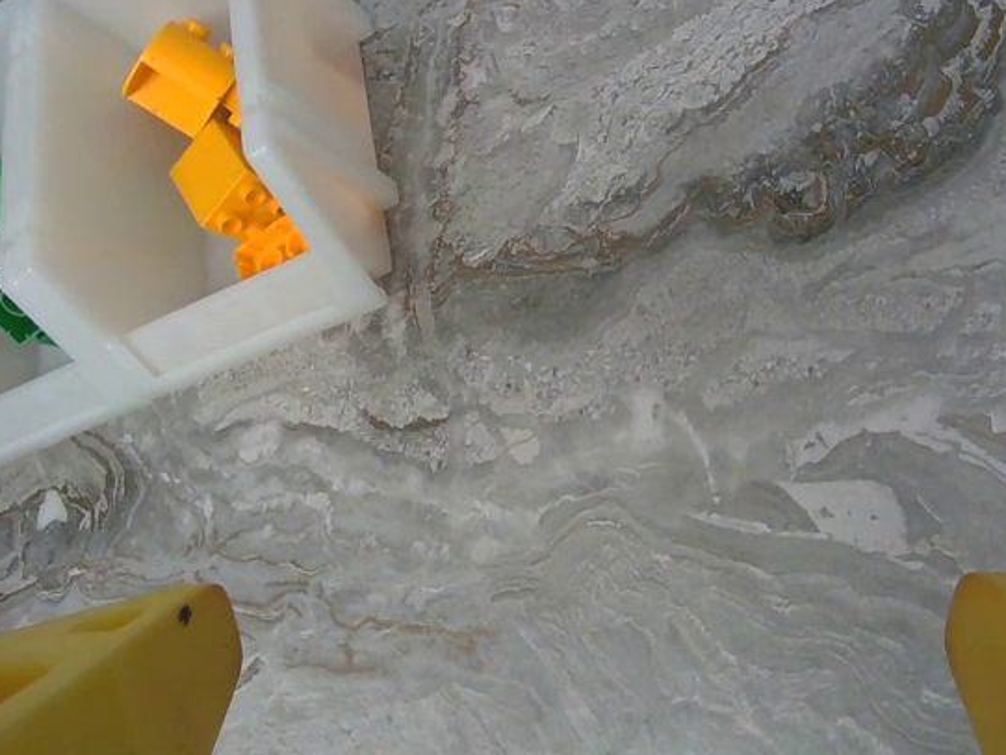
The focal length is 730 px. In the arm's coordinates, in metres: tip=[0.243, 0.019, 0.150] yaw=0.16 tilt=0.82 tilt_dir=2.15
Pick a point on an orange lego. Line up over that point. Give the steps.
Orange lego: pixel (184, 78)
Spot straight below the gripper: (775, 578)
Error right in the image ~ -0.215 m
Error up in the image ~ 0.200 m
Image right, in the arm's axes = (cos(yaw), sin(yaw)) = (cos(0.16), sin(0.16)) = (0.987, 0.159)
Image up, in the arm's axes = (-sin(yaw), cos(yaw)) = (-0.159, 0.987)
Move = error right * image right + error up * image up = -0.215 * (0.987, 0.159) + 0.200 * (-0.159, 0.987) = (-0.244, 0.163) m
Target = tip + move = (0.243, 0.019) + (-0.244, 0.163) = (-0.001, 0.182) m
Length of the move = sqrt((-0.244)**2 + 0.163**2) = 0.293 m
Lined up before moving (within 0.02 m)? 0.293 >= 0.02, so no
